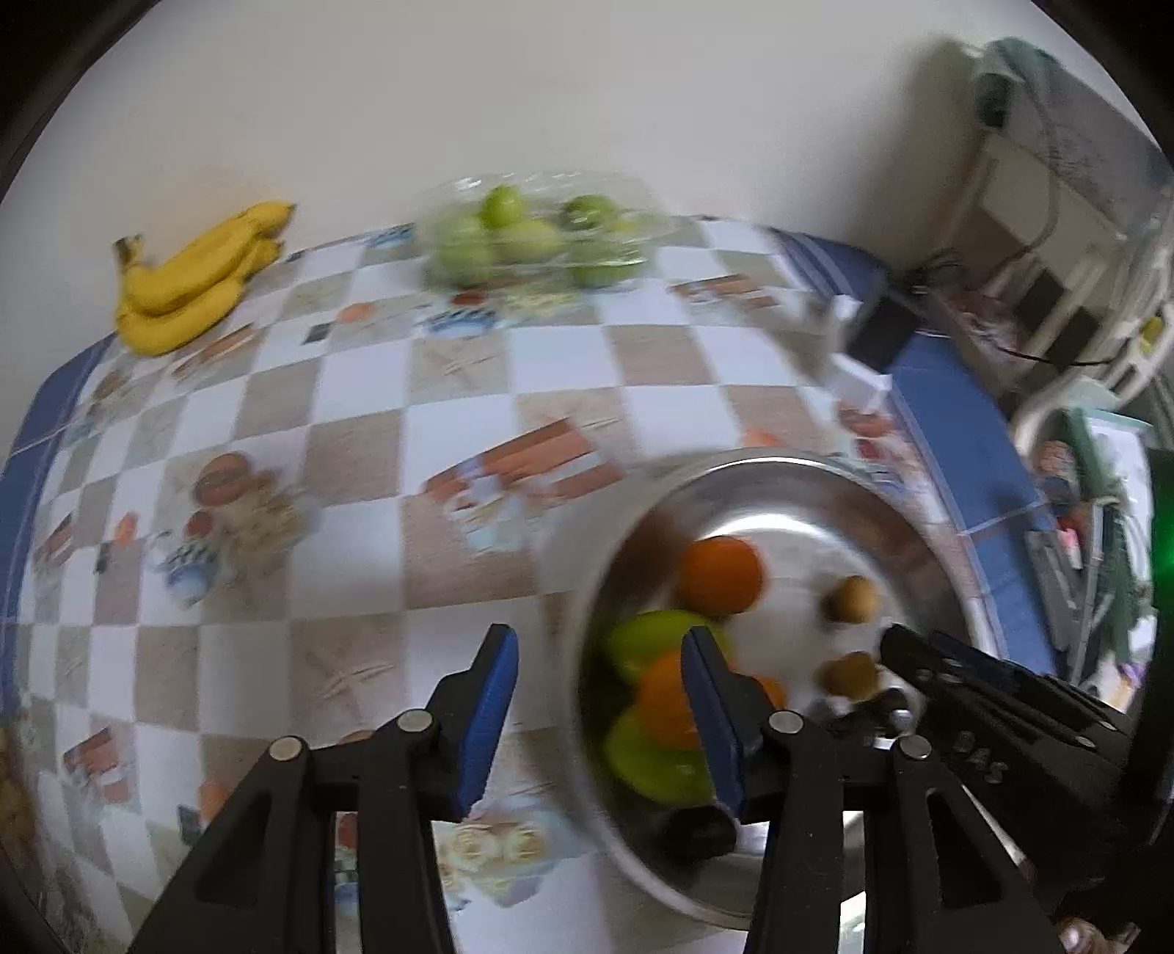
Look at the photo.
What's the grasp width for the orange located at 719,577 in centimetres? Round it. 4 cm
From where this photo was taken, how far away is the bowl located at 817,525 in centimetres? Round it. 23 cm
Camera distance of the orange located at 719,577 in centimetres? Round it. 19 cm
